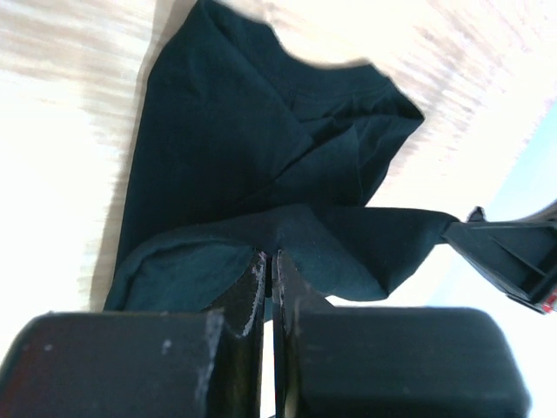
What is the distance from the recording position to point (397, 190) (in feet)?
1.391

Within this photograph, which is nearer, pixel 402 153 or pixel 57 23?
pixel 57 23

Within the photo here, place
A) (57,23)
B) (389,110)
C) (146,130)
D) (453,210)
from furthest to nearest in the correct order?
(453,210)
(389,110)
(146,130)
(57,23)

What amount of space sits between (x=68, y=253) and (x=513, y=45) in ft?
1.688

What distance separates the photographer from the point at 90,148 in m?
0.195

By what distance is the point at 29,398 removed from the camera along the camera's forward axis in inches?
1.13

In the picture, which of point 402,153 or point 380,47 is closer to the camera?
point 380,47

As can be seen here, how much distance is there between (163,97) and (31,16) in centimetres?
6.8

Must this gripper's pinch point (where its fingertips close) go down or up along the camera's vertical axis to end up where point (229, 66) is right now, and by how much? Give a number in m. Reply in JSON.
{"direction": "up", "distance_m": 0.108}

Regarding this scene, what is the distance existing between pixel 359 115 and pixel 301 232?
0.126 meters

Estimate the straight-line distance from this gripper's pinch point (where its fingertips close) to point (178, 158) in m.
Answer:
0.112

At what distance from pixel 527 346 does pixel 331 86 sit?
675mm

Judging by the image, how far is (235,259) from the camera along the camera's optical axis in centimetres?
27.4

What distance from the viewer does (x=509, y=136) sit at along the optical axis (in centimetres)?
54.6

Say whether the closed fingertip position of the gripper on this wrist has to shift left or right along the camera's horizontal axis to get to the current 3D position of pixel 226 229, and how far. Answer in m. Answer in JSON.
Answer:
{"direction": "left", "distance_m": 0.032}

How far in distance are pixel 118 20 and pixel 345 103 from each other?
0.180 m

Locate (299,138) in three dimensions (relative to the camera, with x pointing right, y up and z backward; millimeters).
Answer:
(16, 58, -271)

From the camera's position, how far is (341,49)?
26.4 centimetres

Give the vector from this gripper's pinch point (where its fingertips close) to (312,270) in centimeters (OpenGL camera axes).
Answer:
(2.7, -2.3, -9.0)

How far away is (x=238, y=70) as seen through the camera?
21.7cm

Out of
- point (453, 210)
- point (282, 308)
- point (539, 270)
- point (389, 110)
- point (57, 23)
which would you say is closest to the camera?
point (282, 308)

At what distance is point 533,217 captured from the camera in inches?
11.41

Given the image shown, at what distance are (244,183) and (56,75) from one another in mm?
135

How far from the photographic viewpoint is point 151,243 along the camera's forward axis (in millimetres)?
228

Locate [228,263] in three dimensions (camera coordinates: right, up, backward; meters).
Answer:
(-0.041, -0.042, -0.273)

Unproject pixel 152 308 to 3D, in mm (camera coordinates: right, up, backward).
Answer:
(-97, -75, -260)
